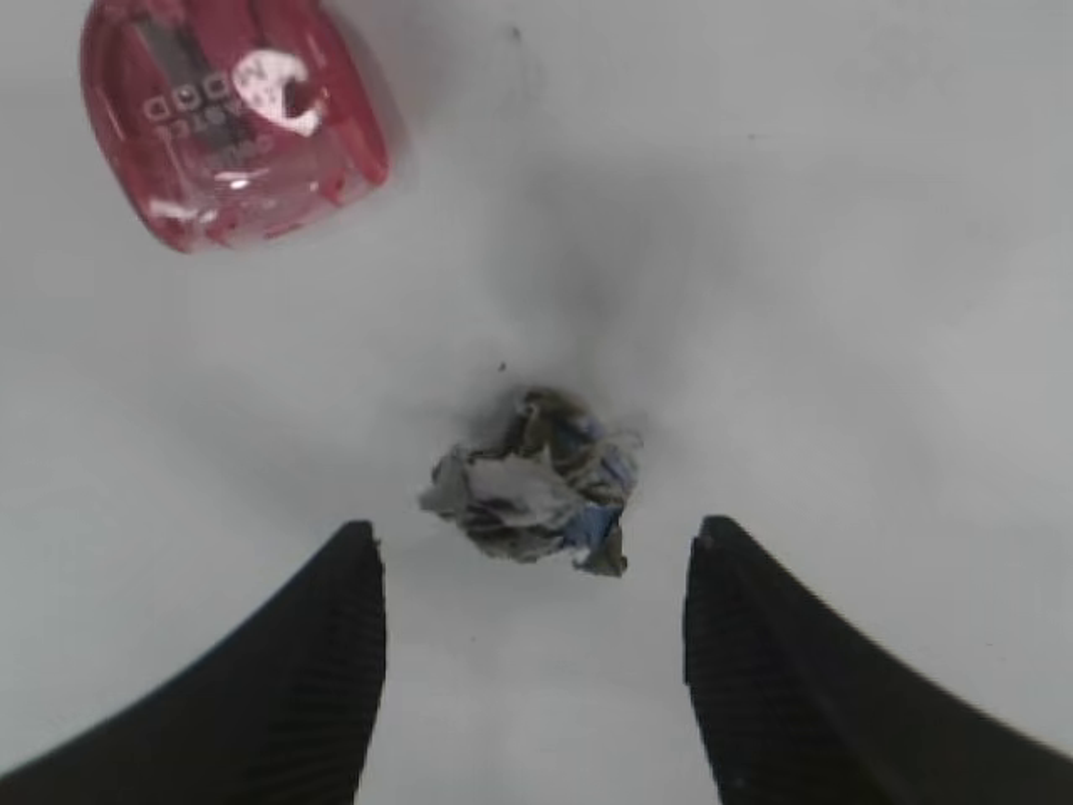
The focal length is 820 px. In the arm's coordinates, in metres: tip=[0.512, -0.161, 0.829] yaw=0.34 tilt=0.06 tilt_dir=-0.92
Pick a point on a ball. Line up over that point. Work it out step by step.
Ball: at (533, 490)
Spot straight below the gripper: (529, 506)
Gap right in the picture: about 0.000 m
Gap up in the picture: about 0.004 m
Picture right, in the arm's axes = (cos(yaw), sin(yaw)) = (cos(0.34), sin(0.34)) = (0.943, 0.333)
Picture up, in the arm's axes = (-sin(yaw), cos(yaw)) = (-0.333, 0.943)
Move = gap right * picture right + gap up * picture up = 0.000 * (0.943, 0.333) + 0.004 * (-0.333, 0.943) = (-0.001, 0.004) m
New position = tip + move = (0.512, -0.161) + (-0.001, 0.004) = (0.511, -0.157) m
Distance to move = sqrt((-0.001)^2 + 0.004^2) = 0.004 m
Lined up to begin with (within 0.02 m)? 0.004 < 0.02, so yes
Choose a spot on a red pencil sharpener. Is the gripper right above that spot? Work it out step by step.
Red pencil sharpener: at (237, 118)
Spot straight below the gripper: (529, 506)
Gap right in the picture: about -0.041 m
Gap up in the picture: about 0.056 m
Picture right, in the arm's axes = (cos(yaw), sin(yaw)) = (cos(0.34), sin(0.34)) = (0.943, 0.333)
Picture up, in the arm's axes = (-sin(yaw), cos(yaw)) = (-0.333, 0.943)
Move = gap right * picture right + gap up * picture up = -0.041 * (0.943, 0.333) + 0.056 * (-0.333, 0.943) = (-0.057, 0.039) m
New position = tip + move = (0.512, -0.161) + (-0.057, 0.039) = (0.455, -0.122) m
Distance to move = sqrt((-0.057)^2 + 0.039^2) = 0.069 m
Lined up (within 0.02 m)? 0.069 >= 0.02, so no
